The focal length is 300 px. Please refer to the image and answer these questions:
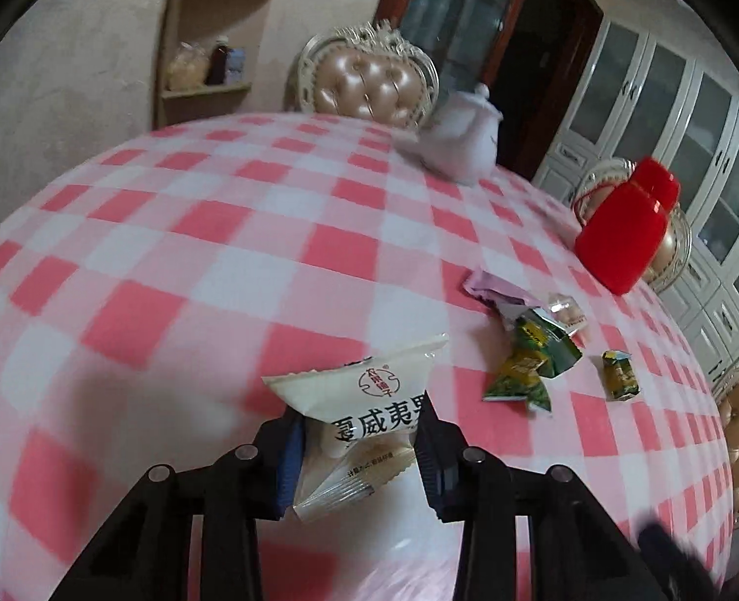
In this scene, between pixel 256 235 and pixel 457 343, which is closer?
pixel 457 343

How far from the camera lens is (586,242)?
37.2 cm

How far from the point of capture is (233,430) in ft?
0.36

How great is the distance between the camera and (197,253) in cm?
17.4

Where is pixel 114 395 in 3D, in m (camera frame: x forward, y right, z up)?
(0.097, -0.117, -0.042)

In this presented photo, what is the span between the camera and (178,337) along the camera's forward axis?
0.427ft

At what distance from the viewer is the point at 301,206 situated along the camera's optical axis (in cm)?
24.7

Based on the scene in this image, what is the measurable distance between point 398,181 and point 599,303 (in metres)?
0.30

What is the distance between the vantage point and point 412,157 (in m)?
0.45

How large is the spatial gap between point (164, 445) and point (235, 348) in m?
0.06

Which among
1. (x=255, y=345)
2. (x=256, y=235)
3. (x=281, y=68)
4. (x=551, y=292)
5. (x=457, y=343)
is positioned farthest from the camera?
(x=281, y=68)

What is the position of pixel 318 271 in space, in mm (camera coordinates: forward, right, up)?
(193, -33, 18)

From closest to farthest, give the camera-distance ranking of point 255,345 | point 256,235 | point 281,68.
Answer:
point 255,345, point 256,235, point 281,68

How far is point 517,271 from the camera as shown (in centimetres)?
28.0

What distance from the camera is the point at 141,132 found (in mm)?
465

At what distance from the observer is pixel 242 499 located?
0.06 meters

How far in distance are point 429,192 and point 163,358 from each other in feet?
1.08

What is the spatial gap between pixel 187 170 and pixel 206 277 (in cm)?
17.9

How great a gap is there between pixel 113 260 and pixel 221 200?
0.11 metres

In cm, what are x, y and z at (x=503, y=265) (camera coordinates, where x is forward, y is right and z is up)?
(27.7, 13.2, 3.6)

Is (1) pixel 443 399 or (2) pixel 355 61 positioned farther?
(2) pixel 355 61

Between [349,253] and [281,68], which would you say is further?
[281,68]

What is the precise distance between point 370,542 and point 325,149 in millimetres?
419
